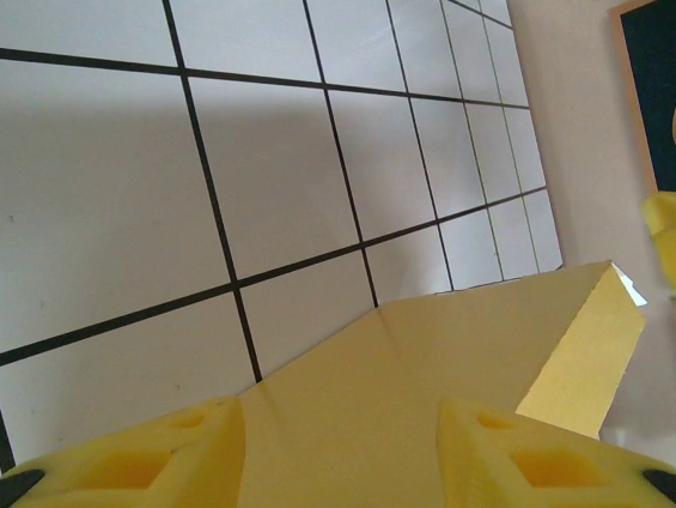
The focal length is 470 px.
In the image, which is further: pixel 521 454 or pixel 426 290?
pixel 426 290

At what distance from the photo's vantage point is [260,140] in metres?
0.242

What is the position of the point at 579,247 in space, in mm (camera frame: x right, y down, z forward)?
(313, -9, 614)

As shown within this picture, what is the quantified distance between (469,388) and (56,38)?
0.189 m

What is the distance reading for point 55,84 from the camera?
17.0 cm

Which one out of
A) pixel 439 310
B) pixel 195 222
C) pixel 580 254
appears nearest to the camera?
pixel 195 222

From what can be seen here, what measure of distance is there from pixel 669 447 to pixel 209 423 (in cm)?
71.2

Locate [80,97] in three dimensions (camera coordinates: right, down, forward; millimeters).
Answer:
(-98, -59, 176)

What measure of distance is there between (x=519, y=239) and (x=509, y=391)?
395 millimetres

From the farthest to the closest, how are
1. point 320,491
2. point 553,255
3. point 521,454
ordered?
point 553,255 > point 320,491 > point 521,454

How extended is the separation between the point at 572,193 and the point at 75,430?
610mm

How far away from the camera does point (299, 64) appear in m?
0.272

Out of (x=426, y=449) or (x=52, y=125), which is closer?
(x=426, y=449)

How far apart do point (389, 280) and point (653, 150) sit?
43.6cm

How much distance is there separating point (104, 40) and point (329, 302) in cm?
16.4

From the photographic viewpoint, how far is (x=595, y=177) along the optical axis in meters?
0.590

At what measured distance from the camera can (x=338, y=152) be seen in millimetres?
288

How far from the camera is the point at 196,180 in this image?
210 millimetres

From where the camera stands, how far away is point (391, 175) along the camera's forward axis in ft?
1.084

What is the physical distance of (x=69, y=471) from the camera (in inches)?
2.52

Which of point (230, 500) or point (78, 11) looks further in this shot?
point (78, 11)

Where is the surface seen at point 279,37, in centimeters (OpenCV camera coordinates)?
(-3.3, -12.2, 26.3)

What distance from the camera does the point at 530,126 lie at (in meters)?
0.580
